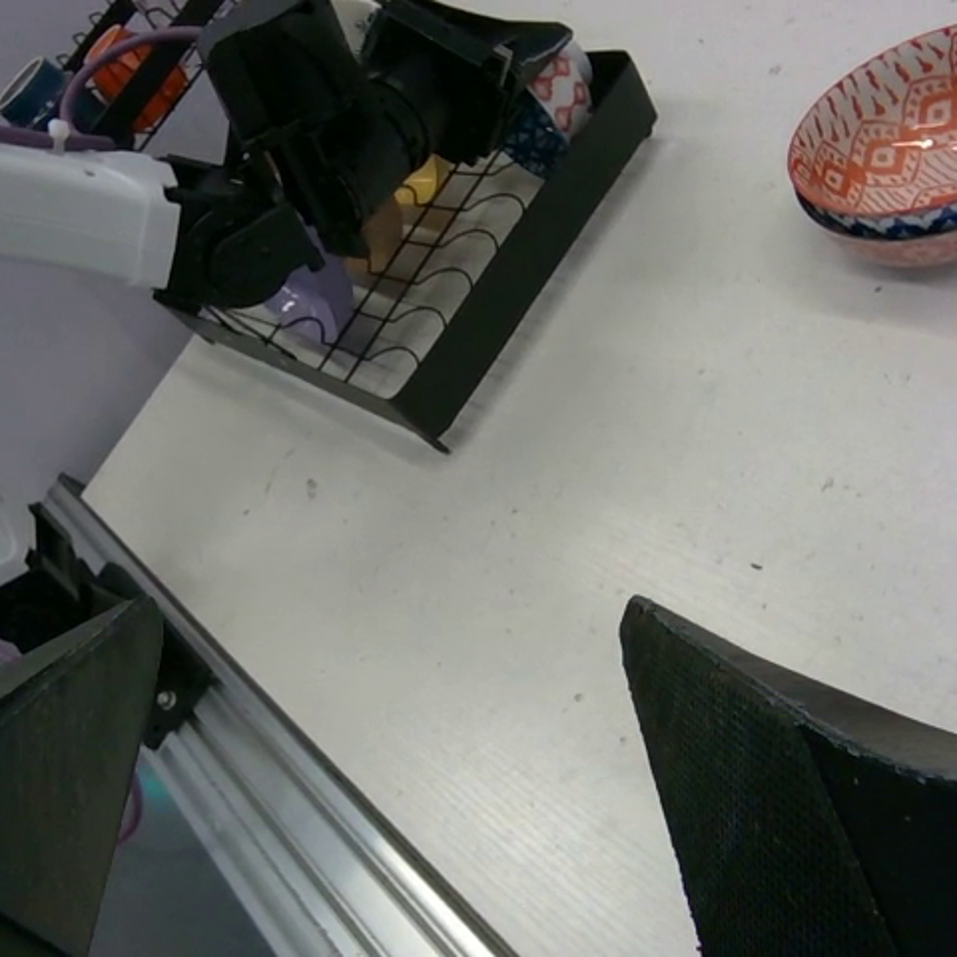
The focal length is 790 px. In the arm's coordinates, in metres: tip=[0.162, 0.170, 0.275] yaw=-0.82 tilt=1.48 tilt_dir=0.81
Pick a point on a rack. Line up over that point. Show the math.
Rack: at (467, 308)
Going straight down, the gripper lands at: (753, 814)
Error right in the picture ≈ -0.084 m
Error up in the picture ≈ 0.297 m
Picture right, in the arm's axes = (cos(yaw), sin(yaw)) = (cos(-0.82), sin(-0.82)) = (0.682, -0.731)
Picture up, in the arm's axes = (-sin(yaw), cos(yaw)) = (0.731, 0.682)
Move = error right × picture right + error up × picture up = -0.084 × (0.682, -0.731) + 0.297 × (0.731, 0.682) = (0.160, 0.264) m
Goal = tip + move = (0.162, 0.170) + (0.160, 0.264) = (0.322, 0.434) m
Length of the move = √(0.160² + 0.264²) = 0.309 m
Lined up before the move (within 0.02 m)? 0.309 ≥ 0.02, so no
